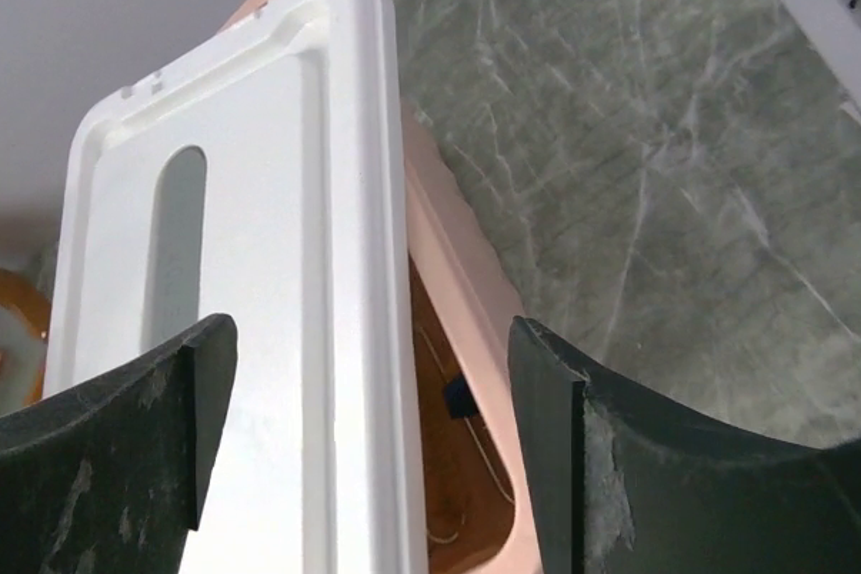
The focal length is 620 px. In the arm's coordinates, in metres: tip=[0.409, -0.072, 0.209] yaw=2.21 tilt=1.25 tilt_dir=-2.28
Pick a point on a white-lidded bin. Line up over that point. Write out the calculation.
White-lidded bin: pixel (234, 193)
Where the gripper would land: (480, 362)
Gap right in the image: about -0.103 m
Gap up in the image: about 0.078 m
Image right, in the arm's axes = (cos(yaw), sin(yaw)) = (cos(2.21), sin(2.21)) = (-0.597, 0.803)
Image up, in the arm's axes = (-sin(yaw), cos(yaw)) = (-0.803, -0.597)
Move = gap right * image right + gap up * image up = -0.103 * (-0.597, 0.803) + 0.078 * (-0.803, -0.597) = (-0.001, -0.129) m
Goal = tip + move = (0.409, -0.072) + (-0.001, -0.129) = (0.408, -0.201) m
Length of the move = sqrt((-0.001)^2 + (-0.129)^2) = 0.129 m
Lined up before moving (within 0.02 m)? 0.129 >= 0.02, so no
